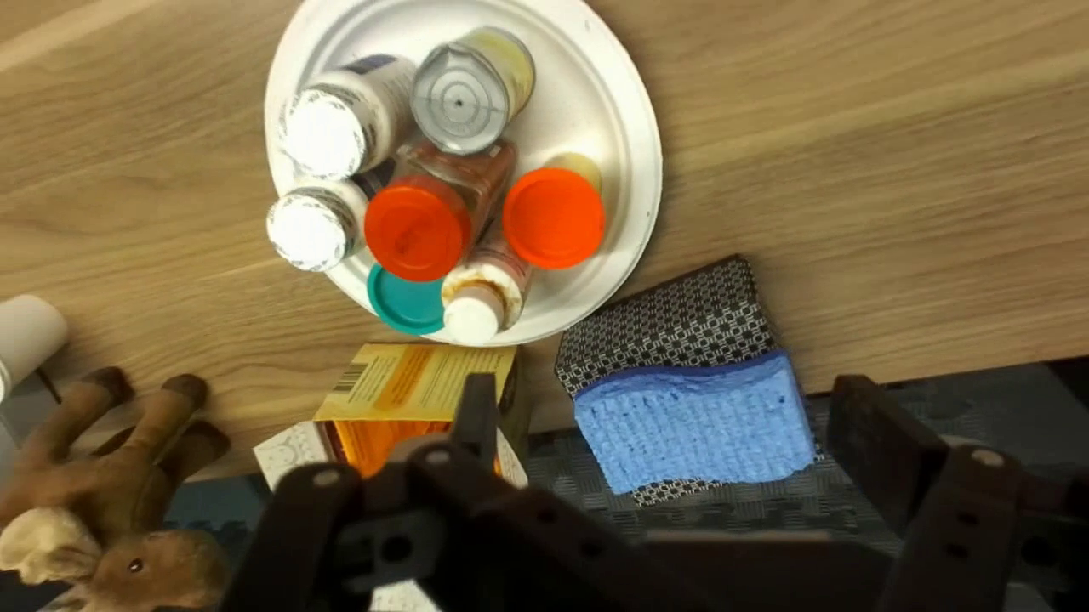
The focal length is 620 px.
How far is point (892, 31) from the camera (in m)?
0.29
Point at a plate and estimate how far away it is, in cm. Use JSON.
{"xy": [587, 110], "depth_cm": 32.5}
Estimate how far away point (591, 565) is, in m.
0.08
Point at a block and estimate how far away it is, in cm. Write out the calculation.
Location: (670, 325)
Edges: (556, 376), (760, 301)
Size in the image = sqrt((760 - 556)^2 + (376 - 301)^2) = 217 px
Real size ≈ 11.4 cm
Depth = focal length * real size / size in the image = 620 * 11.4 / 217 = 32.6 cm
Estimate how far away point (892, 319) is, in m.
0.36
